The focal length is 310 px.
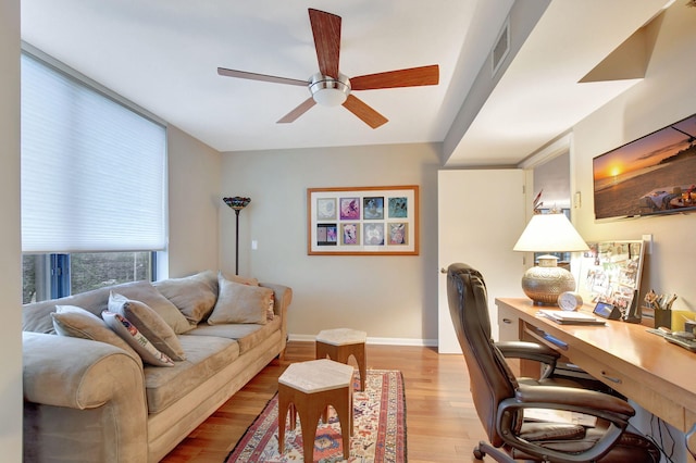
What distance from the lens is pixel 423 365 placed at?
9.96 ft

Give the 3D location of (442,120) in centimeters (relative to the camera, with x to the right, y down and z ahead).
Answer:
(91, -108, 303)

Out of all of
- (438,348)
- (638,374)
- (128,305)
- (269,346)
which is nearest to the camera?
(638,374)

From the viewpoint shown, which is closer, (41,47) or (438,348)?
(41,47)

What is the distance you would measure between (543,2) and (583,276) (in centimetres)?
180

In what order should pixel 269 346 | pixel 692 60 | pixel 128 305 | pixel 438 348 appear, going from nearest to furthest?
pixel 692 60 → pixel 128 305 → pixel 269 346 → pixel 438 348

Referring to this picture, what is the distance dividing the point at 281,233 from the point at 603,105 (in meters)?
3.22

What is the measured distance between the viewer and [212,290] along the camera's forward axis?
305 cm

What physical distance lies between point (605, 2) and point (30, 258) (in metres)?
3.23

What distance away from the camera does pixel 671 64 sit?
148 cm

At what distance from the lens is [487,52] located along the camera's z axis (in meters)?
1.92

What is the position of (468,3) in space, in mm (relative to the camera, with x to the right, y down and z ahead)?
(594, -1125, 1546)

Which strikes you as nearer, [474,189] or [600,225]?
[600,225]

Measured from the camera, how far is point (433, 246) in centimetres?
366

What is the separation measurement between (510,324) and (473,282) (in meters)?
1.28

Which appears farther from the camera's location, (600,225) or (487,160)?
(487,160)

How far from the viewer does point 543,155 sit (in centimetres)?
291

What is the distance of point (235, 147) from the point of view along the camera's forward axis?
388 centimetres

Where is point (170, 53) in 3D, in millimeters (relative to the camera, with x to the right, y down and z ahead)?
(-1117, -1117, 1967)

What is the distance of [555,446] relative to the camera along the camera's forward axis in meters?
1.20

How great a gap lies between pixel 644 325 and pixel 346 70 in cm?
226

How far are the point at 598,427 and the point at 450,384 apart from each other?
4.55 feet

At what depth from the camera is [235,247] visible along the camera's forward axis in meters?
3.96
